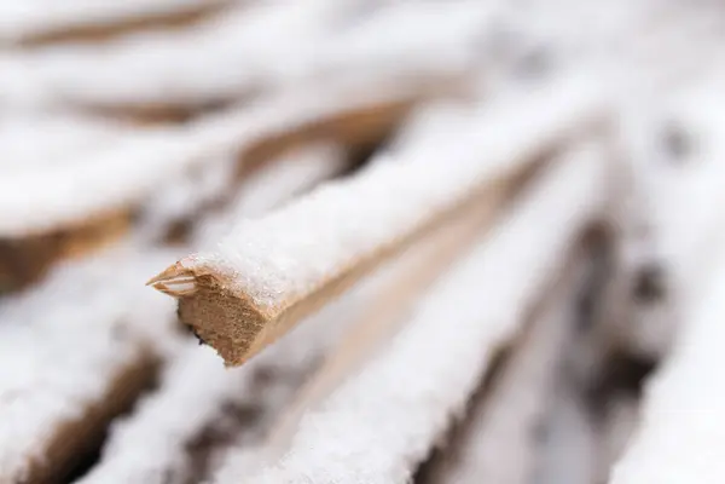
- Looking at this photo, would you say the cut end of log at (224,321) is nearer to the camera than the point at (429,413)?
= yes
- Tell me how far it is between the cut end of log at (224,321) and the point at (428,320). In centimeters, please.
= 19.0
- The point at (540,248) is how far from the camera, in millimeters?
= 760
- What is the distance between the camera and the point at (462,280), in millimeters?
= 714
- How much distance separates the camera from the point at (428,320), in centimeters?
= 67.1
